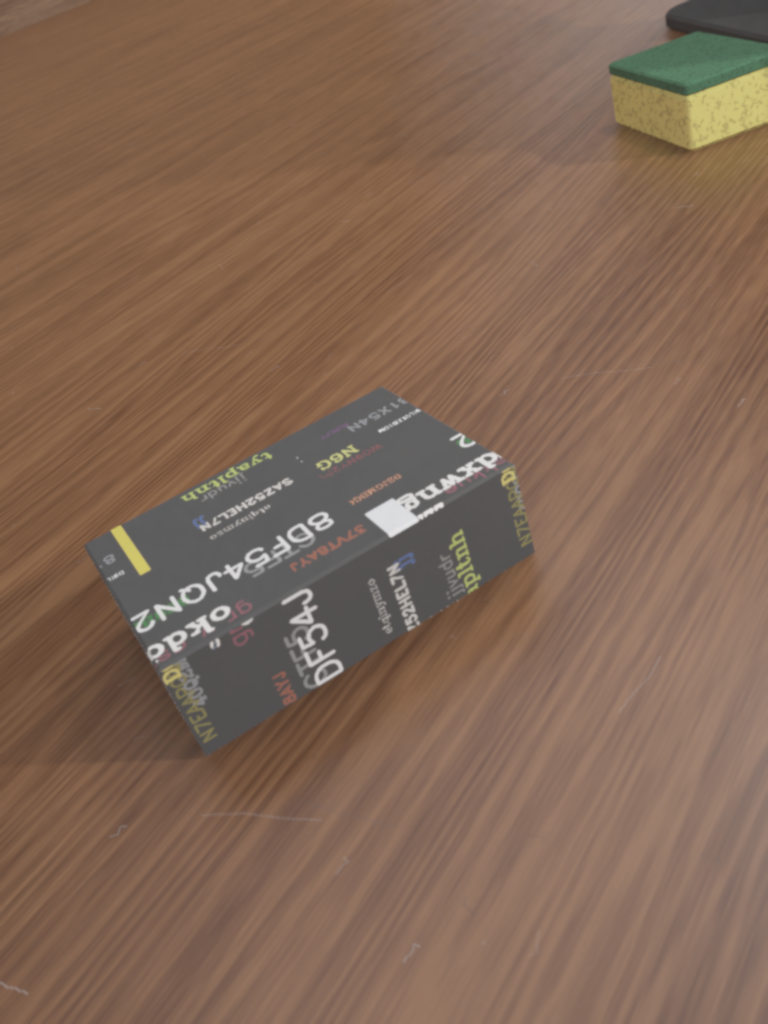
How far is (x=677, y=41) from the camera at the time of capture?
53.9cm

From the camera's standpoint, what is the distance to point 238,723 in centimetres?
24.4

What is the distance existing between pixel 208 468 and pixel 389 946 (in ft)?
0.69

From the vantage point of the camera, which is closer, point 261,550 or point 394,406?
point 261,550

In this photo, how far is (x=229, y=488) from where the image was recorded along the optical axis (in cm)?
28.4

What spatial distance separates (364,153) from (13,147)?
590mm

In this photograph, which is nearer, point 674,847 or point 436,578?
point 674,847

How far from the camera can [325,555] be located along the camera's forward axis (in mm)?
245

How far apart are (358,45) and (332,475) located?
0.86m

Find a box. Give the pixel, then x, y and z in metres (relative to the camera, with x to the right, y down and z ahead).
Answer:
(310, 558), at (-0.018, 0.012, 0.245)

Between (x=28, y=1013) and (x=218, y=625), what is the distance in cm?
8.9

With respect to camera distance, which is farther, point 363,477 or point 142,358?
point 142,358

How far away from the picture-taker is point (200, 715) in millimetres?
237

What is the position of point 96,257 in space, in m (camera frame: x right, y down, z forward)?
(-0.186, -0.164, 0.632)

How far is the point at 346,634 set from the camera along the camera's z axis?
0.25 m

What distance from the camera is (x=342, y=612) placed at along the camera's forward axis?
24.7 cm

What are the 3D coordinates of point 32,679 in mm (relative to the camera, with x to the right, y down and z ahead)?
(-104, 50, 289)

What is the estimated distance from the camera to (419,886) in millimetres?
198
